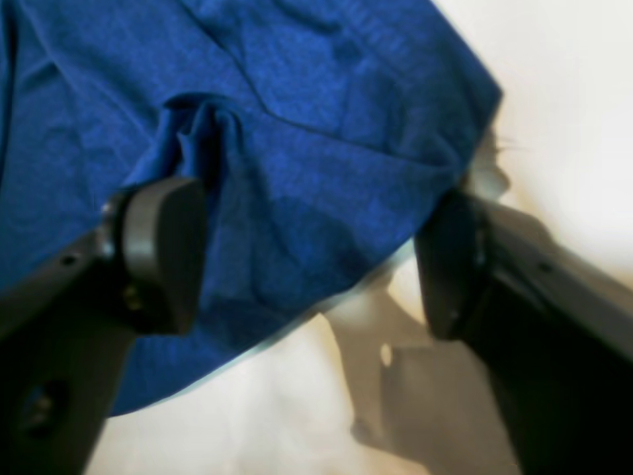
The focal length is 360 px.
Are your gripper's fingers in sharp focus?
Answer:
No, they are blurry.
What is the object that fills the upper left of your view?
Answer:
It is a piece of blue fabric, with folds and a seam.
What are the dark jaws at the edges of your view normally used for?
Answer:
They are used for gripping and holding objects.
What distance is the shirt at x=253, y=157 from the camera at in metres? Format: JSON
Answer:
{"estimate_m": 0.123}
